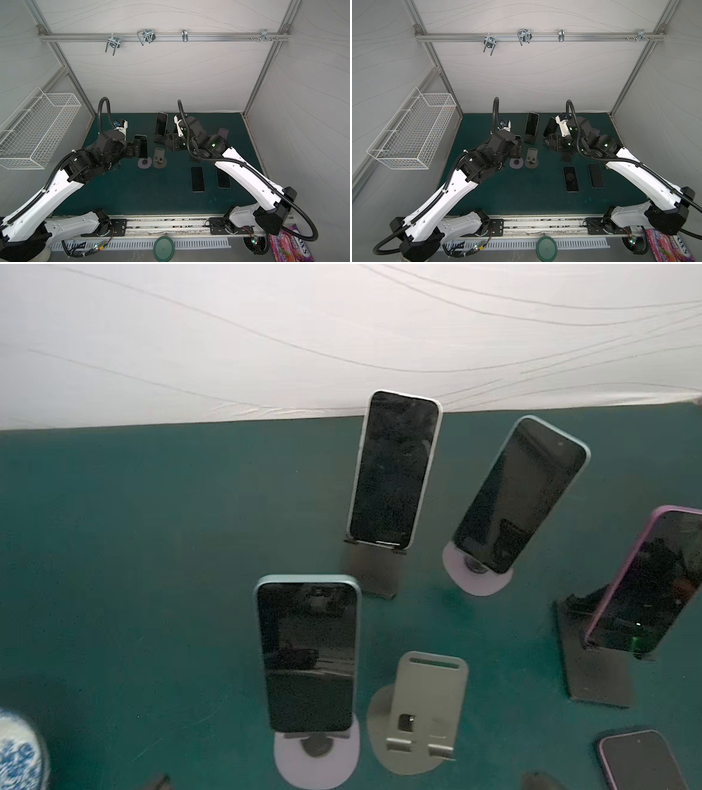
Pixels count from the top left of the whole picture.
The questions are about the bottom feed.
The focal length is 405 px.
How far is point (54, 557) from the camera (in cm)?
48.1
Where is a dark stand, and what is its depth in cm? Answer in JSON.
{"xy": [371, 573], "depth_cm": 48.7}
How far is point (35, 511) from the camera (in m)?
0.511
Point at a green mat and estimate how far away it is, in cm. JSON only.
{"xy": [152, 598], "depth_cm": 46.3}
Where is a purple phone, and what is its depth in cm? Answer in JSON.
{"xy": [664, 580], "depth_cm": 36.4}
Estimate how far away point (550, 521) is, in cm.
55.1
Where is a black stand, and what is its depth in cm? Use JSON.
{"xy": [595, 673], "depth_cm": 44.1}
